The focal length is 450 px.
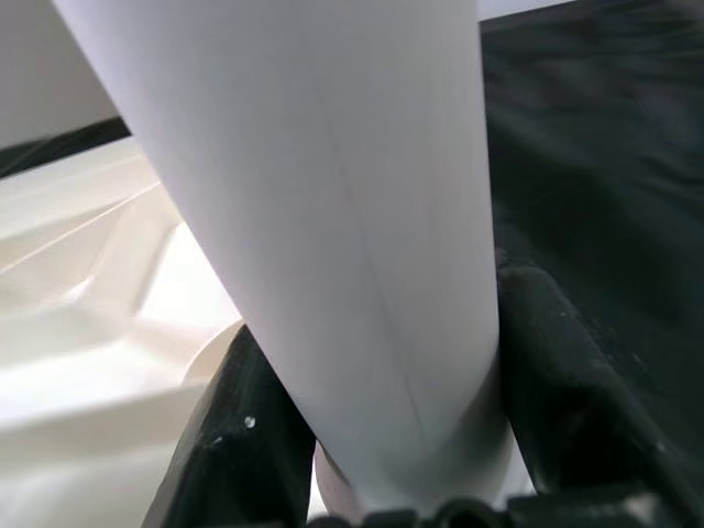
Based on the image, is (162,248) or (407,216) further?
(162,248)

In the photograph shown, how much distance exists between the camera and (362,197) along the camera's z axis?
60 mm

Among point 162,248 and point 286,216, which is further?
point 162,248

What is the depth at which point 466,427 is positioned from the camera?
6.5 cm

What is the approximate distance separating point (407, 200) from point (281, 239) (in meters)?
0.02

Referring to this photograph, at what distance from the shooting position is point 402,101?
55 millimetres

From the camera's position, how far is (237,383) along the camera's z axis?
6.3cm

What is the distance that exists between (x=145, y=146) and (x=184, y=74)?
0.048 feet

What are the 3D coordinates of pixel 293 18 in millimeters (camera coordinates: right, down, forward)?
(-6, -25, 47)

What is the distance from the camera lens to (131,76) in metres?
0.05

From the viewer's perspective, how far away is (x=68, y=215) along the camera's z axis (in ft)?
0.98

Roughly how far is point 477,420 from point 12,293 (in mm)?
287

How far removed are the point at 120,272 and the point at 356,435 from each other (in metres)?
0.25

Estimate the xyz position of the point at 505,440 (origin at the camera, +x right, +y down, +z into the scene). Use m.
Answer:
(0.025, 0.029, 0.072)

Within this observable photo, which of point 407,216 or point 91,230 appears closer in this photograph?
point 407,216

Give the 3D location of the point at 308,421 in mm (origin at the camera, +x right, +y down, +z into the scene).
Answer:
(-7, 24, 66)

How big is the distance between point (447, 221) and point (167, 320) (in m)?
0.23

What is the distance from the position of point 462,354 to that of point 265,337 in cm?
2.6

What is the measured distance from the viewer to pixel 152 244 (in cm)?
28.7

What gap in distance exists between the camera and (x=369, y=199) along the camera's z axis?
60mm

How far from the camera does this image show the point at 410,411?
0.199 feet
